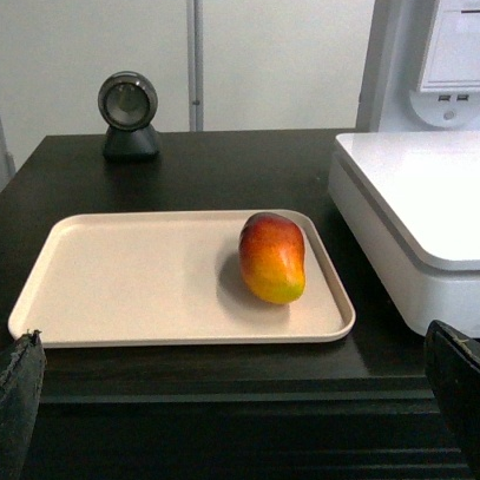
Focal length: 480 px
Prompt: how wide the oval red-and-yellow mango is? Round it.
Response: approximately 2 in

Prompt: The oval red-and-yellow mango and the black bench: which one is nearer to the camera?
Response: the oval red-and-yellow mango

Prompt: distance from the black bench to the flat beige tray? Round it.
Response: approximately 11 in

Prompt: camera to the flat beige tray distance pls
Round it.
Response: approximately 19 in

